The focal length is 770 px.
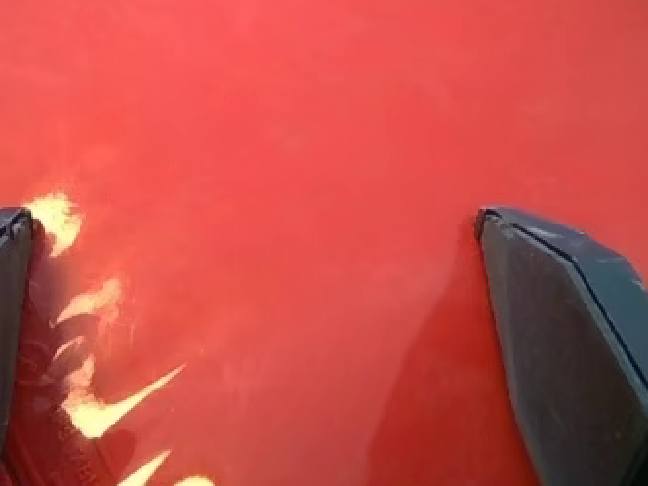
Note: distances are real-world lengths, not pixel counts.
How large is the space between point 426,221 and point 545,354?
3.4 centimetres

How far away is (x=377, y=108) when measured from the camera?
0.449 ft

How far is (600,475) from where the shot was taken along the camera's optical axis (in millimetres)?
92

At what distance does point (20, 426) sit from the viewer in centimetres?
11.1

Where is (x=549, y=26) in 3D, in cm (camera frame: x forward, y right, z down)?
(14.7, 4.1, -4.0)

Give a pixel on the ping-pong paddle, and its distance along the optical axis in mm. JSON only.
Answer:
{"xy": [301, 96], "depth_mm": 135}

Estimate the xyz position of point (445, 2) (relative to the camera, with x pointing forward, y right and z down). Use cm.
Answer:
(14.4, 2.2, -4.4)

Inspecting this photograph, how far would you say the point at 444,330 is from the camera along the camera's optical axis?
0.422 feet

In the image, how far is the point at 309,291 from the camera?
0.126 metres

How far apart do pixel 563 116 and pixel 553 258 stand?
4.7 centimetres

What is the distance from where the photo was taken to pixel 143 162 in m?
0.126

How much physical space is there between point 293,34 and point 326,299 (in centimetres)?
4.8

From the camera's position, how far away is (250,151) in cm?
13.0

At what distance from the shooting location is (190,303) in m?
0.122

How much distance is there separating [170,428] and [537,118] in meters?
0.083
